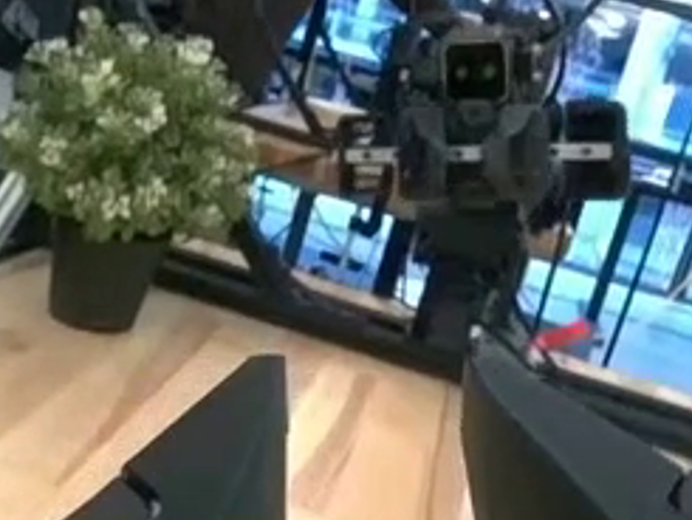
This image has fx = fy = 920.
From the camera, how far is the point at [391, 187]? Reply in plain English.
The point at [391, 187] appears at a camera distance of 63.3 cm.

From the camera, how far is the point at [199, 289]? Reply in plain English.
The point at [199, 289] appears at a camera distance of 79.3 cm.

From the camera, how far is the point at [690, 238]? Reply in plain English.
The point at [690, 238] appears at a camera distance of 447.6 cm.

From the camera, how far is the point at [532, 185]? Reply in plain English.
The point at [532, 185] appears at a camera distance of 58.9 cm.

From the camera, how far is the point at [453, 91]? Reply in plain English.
The point at [453, 91] appears at a camera distance of 62.1 cm.

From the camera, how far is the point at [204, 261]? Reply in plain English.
The point at [204, 261] appears at a camera distance of 82.6 cm.

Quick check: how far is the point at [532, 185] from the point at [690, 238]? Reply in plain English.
The distance from the point at [532, 185] to the point at [690, 238] is 417.9 cm.

